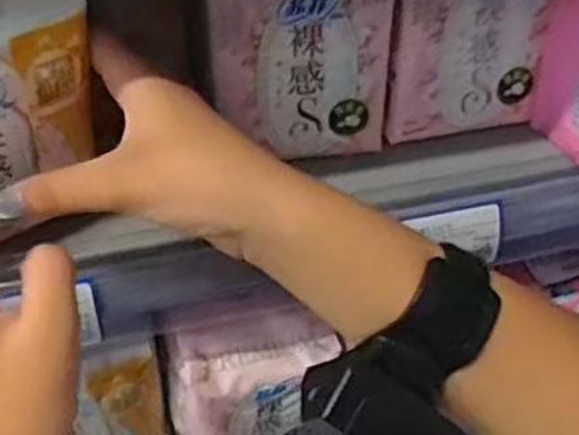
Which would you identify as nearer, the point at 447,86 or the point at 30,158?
the point at 30,158

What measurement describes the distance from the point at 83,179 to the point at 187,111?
0.050 meters

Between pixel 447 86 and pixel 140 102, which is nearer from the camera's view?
pixel 140 102

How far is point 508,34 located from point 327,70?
10.5 centimetres

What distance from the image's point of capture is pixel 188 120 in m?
0.318

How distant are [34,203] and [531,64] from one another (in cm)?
28.5

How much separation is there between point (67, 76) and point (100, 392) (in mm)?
194

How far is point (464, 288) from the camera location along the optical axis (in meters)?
0.323

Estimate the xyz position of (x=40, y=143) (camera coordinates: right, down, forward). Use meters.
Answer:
(-0.108, -0.032, 0.338)

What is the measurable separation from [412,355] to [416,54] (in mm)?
176

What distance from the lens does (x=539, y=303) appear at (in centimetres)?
34.4

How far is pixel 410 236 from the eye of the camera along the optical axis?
32.9 cm

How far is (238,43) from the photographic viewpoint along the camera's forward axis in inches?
15.32

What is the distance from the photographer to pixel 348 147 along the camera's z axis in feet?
1.458

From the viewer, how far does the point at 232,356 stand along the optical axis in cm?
45.5

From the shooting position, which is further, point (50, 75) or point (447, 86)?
point (447, 86)

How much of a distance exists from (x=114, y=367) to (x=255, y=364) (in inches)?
3.20

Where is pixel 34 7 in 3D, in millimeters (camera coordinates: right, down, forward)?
(-100, -82, 307)

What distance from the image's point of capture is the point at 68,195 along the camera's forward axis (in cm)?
30.9

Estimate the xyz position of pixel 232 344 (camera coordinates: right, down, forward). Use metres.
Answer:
(-0.034, 0.075, 0.457)

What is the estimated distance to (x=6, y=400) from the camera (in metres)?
0.266
